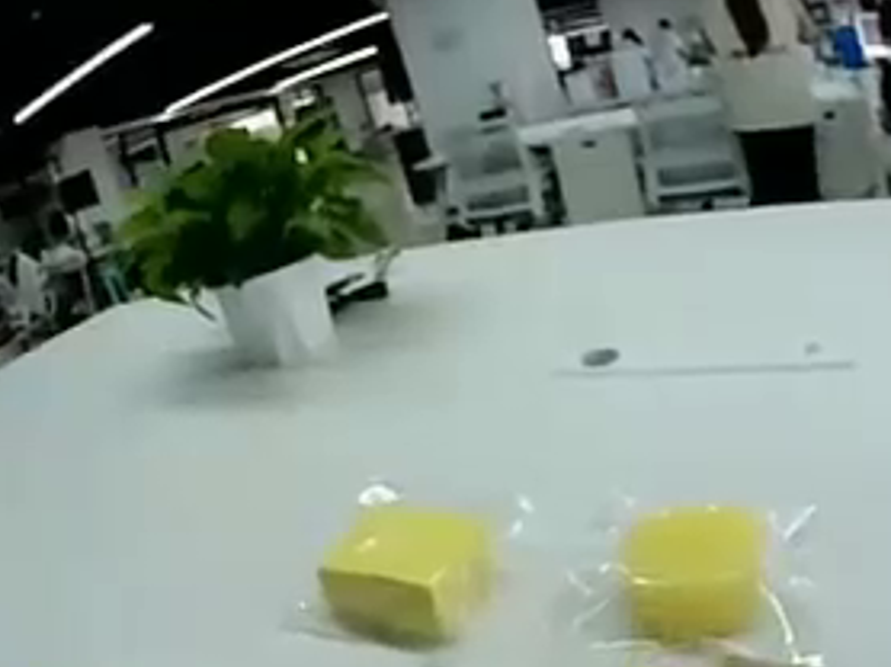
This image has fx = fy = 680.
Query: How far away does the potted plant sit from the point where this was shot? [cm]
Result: approx. 79.1 cm
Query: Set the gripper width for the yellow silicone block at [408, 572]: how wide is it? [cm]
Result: approx. 9.8 cm
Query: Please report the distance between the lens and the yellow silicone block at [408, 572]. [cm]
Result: approx. 36.8 cm
